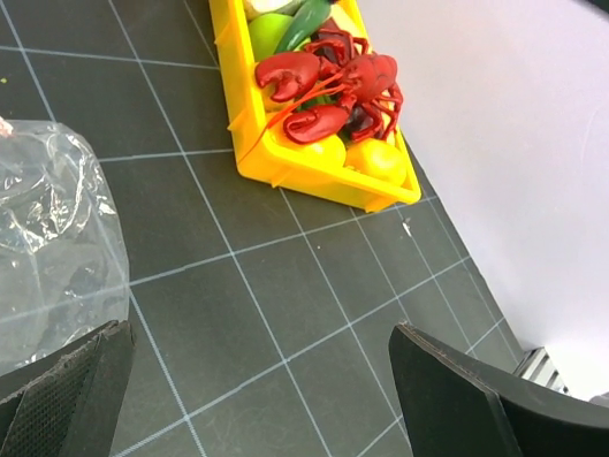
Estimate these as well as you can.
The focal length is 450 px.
In the photo, the pepper is found to the right of the gripper.
The approach depth from the fingertips to the pepper is about 41.0 cm.
